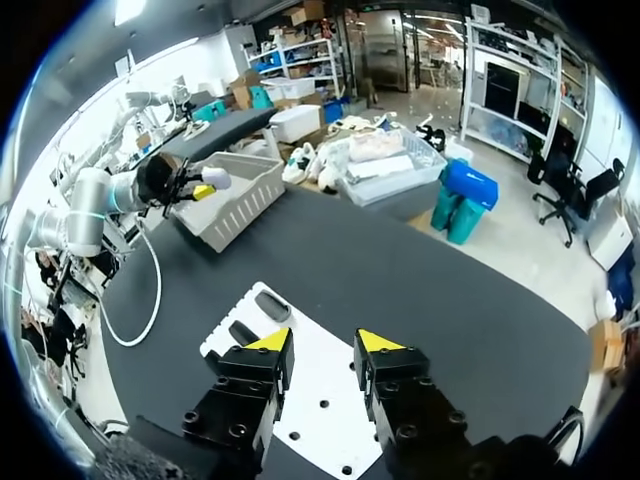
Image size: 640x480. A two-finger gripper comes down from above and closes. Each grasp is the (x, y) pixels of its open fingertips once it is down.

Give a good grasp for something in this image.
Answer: [[265, 323], [287, 297]]

